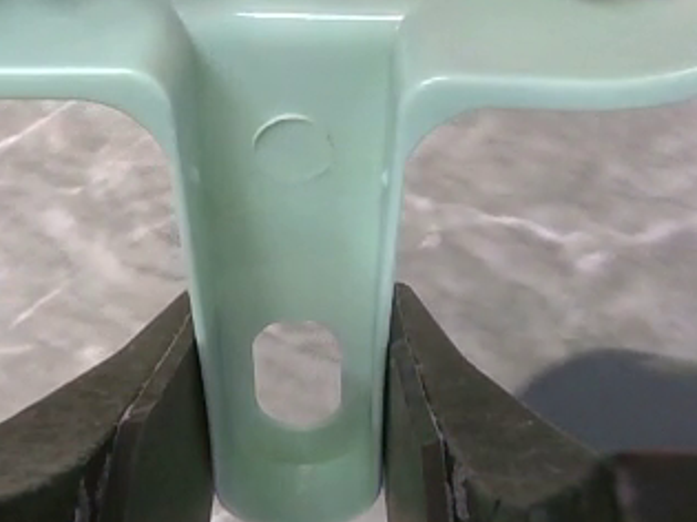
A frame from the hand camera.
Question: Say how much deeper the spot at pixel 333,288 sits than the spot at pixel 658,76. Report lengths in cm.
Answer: From the camera, the spot at pixel 333,288 is more distant than the spot at pixel 658,76 by 2.8cm.

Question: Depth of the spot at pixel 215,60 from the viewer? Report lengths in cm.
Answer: Looking through the camera, the spot at pixel 215,60 is about 9.0cm away.

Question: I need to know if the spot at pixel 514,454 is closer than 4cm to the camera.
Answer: Nope.

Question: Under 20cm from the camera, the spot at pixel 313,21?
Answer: Yep.

